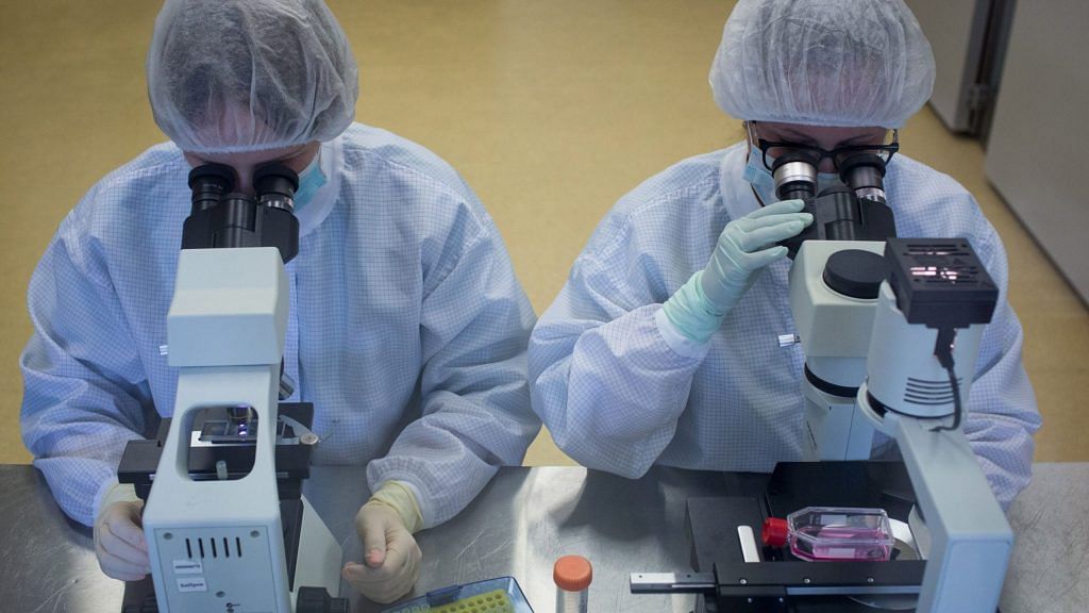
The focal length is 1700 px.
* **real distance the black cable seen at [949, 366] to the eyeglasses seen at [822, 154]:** 43 centimetres.
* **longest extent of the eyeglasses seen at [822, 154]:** 14 centimetres.
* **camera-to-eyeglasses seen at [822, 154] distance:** 168 centimetres.
